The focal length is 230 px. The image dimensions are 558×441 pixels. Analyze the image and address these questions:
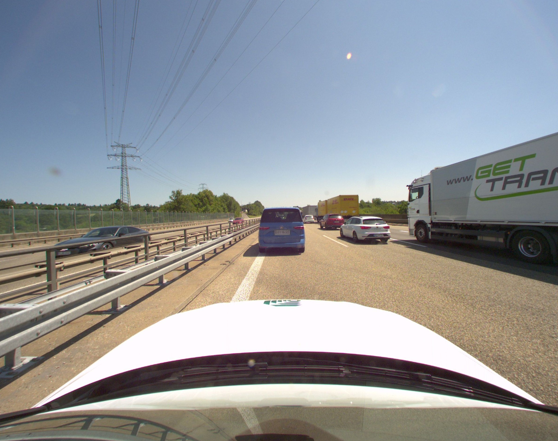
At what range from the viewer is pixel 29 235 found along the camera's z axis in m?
21.7

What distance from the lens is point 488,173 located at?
7.99 m

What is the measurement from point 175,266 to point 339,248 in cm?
717

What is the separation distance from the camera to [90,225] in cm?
2878

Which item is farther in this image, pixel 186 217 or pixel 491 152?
pixel 186 217

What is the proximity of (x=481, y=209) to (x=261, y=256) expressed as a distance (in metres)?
8.30

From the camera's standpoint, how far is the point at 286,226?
29.1 feet

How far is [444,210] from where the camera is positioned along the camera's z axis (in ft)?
33.7

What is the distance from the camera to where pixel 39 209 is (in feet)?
74.3

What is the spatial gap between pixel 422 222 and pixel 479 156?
495cm

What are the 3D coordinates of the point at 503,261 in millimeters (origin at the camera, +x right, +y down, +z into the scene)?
(6873, 1250, 6993)

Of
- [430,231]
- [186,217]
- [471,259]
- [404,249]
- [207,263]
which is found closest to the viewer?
[207,263]

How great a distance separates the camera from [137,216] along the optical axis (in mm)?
38517

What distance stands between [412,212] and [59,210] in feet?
110

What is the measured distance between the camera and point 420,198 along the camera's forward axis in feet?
39.5

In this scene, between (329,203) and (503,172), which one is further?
(329,203)

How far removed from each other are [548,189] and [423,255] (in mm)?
3653

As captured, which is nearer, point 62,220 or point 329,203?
point 62,220

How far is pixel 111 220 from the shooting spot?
32497mm

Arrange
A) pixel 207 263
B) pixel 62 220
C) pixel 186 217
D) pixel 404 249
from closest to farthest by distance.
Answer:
pixel 207 263, pixel 404 249, pixel 62 220, pixel 186 217

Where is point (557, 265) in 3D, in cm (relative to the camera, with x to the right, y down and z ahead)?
(776, 124, 637)

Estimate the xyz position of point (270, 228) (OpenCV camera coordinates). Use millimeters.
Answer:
(-321, 322, 8888)

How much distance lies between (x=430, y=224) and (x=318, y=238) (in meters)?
6.18
